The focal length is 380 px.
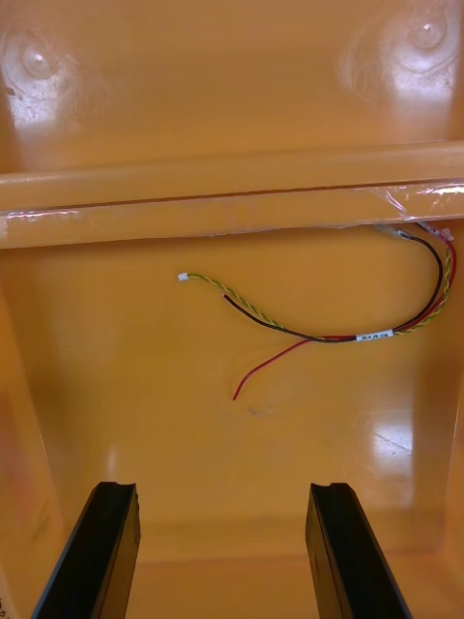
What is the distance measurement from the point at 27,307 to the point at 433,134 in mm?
267

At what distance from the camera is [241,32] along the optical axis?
0.654 feet

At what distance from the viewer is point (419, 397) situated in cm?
26.7

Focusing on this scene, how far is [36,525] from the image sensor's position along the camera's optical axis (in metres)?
0.27

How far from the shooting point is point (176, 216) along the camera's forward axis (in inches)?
6.53

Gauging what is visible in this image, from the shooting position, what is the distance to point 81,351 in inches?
9.99

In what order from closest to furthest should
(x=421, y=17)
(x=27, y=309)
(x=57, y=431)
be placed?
(x=421, y=17) < (x=27, y=309) < (x=57, y=431)

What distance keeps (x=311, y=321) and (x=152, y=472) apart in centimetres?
16.3

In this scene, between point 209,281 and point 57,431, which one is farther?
point 57,431

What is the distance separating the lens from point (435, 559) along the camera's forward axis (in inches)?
11.97

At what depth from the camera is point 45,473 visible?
279mm

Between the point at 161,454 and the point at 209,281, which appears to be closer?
the point at 209,281

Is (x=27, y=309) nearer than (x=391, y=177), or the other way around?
(x=391, y=177)

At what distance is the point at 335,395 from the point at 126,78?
0.769ft

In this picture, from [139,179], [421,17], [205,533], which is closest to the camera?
[139,179]

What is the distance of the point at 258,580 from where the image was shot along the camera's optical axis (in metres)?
0.30

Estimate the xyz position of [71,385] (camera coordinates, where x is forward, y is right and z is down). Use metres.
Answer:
(0.261, -0.105, 0.052)

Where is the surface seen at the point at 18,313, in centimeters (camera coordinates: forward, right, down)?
(24.6, -13.3, 0.3)

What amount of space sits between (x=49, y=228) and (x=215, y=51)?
13.0 cm

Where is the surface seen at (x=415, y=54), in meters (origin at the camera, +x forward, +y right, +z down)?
(0.203, 0.103, -0.137)

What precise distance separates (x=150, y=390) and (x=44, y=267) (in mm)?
105

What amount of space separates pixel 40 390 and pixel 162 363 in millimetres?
89

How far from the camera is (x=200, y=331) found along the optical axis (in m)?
0.25
